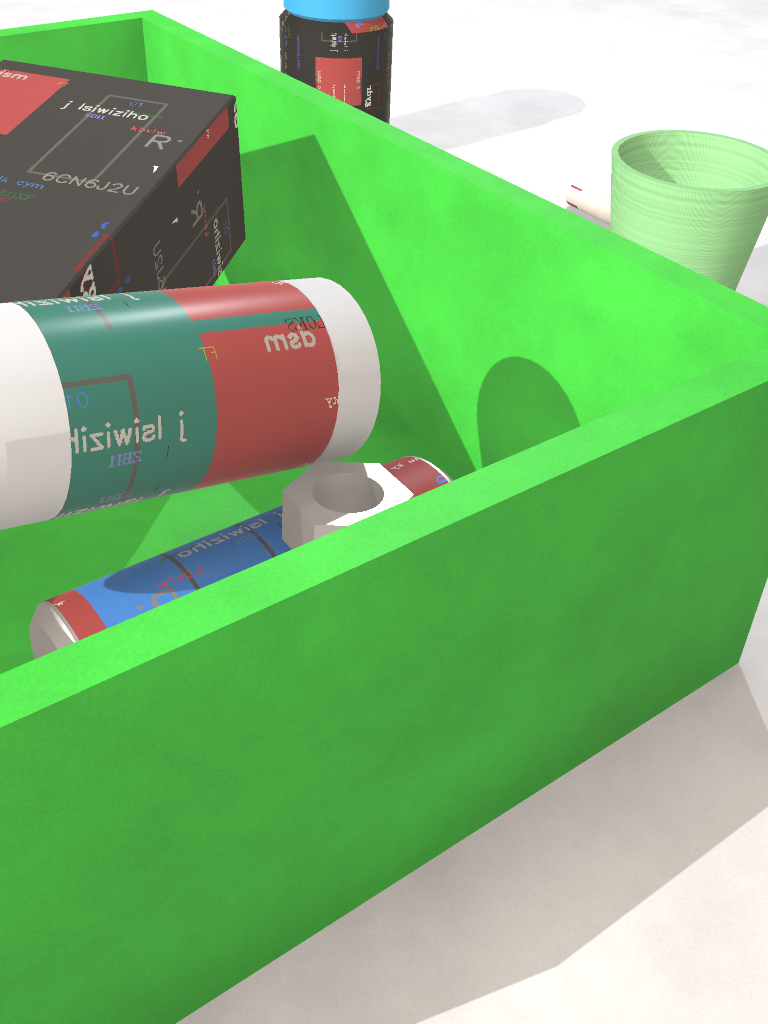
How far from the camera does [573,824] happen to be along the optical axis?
30.4cm

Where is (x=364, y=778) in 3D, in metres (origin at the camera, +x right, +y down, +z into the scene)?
(-0.005, 0.062, 0.249)

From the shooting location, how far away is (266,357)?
28.2cm

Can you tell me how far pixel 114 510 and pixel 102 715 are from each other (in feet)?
0.751

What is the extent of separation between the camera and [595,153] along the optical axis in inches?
29.04

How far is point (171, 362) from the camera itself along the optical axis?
0.265 m

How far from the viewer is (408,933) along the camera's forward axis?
27.6cm

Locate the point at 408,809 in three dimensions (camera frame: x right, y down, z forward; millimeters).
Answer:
(6, 75, 270)

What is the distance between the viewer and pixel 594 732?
315 millimetres

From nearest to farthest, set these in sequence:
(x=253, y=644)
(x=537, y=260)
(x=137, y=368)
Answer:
1. (x=253, y=644)
2. (x=137, y=368)
3. (x=537, y=260)

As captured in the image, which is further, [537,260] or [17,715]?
[537,260]

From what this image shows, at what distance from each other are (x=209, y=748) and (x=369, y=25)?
0.553 metres

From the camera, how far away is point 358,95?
0.664 metres

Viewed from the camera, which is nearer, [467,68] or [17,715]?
[17,715]

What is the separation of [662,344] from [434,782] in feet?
0.480

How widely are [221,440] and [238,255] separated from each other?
0.884 ft

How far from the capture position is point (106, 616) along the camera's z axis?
28.5 centimetres

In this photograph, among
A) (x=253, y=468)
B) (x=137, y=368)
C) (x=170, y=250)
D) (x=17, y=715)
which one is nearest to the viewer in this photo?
(x=17, y=715)

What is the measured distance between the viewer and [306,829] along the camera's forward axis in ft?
0.806

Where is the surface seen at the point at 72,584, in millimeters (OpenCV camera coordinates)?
(-108, 25, 372)

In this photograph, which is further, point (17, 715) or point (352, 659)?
point (352, 659)

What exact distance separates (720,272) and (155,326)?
323 mm

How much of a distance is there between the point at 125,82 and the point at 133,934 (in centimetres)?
31.6
